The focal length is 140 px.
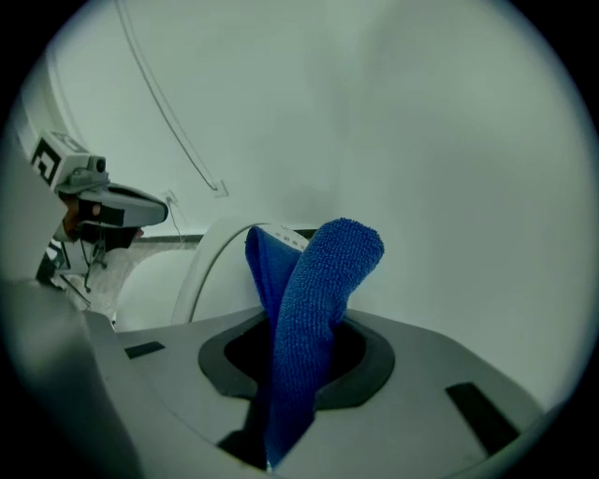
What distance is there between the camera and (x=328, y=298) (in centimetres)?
6.7

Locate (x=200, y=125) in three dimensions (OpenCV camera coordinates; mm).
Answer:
(-386, -436, 397)

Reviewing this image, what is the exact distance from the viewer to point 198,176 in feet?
1.847

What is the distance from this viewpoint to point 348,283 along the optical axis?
0.072 meters

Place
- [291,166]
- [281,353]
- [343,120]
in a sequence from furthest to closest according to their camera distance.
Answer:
[291,166]
[343,120]
[281,353]

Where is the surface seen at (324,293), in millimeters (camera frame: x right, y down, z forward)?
(12, 28, 68)

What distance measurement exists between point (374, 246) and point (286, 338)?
0.070 metres

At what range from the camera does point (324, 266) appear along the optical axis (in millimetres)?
73

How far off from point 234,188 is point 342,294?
28.10 inches

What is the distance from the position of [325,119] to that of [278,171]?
0.941 feet

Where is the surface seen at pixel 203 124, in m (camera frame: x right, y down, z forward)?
(-0.372, -0.436, 0.397)

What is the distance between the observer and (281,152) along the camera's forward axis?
52.4 centimetres

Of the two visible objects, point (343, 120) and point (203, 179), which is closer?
point (343, 120)

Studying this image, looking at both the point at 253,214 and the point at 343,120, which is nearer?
the point at 343,120

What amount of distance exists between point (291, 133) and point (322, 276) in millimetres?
579

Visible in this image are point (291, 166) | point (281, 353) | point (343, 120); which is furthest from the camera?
point (291, 166)

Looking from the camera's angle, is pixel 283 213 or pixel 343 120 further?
pixel 283 213

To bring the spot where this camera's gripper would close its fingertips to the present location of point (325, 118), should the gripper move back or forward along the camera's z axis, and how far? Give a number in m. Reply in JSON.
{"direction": "forward", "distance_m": 0.322}

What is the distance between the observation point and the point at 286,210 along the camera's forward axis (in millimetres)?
750

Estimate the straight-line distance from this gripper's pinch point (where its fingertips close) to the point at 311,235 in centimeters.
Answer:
79.4

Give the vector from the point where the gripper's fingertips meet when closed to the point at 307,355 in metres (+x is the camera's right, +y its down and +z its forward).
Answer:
(0.011, 0.004, -0.051)

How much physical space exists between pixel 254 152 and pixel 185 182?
40.4 cm

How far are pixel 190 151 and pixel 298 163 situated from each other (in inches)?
18.94

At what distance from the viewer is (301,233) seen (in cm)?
87.7

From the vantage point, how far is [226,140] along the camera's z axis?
46.2 cm

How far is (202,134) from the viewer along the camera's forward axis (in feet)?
1.393

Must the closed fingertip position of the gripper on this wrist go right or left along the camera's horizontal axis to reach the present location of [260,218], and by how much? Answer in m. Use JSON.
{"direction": "left", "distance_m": 0.216}
